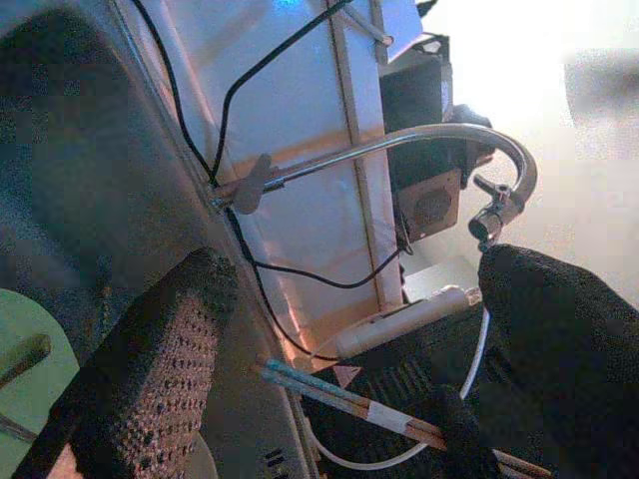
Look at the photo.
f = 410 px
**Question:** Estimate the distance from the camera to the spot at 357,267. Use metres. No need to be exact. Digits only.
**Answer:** 0.68

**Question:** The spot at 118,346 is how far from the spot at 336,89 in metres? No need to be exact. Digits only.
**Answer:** 0.44

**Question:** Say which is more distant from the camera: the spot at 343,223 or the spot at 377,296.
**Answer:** spot at 377,296

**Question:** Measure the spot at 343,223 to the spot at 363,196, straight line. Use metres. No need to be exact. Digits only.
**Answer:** 0.05

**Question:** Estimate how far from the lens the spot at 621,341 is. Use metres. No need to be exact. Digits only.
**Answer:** 0.06

